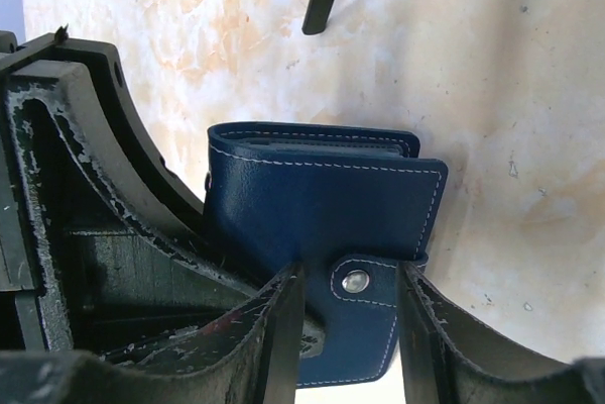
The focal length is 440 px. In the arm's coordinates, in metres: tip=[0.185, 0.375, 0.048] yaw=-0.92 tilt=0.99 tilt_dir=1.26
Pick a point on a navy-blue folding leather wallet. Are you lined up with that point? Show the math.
Navy-blue folding leather wallet: pixel (325, 192)
Spot straight below the gripper: (350, 270)
Gap right in the picture ≈ 0.002 m
Gap up in the picture ≈ 0.027 m
Picture right, in the arm's axes = (cos(yaw), sin(yaw)) = (cos(-0.92), sin(-0.92)) = (0.606, -0.796)
Picture up, in the arm's axes = (-sin(yaw), cos(yaw)) = (0.796, 0.606)
Move = gap right * picture right + gap up * picture up = 0.002 * (0.606, -0.796) + 0.027 * (0.796, 0.606) = (0.023, 0.015) m
New position = tip + move = (0.185, 0.375) + (0.023, 0.015) = (0.208, 0.390) m
Length of the move = sqrt(0.023^2 + 0.015^2) = 0.027 m
Lined up (within 0.02 m)? 0.027 >= 0.02, so no
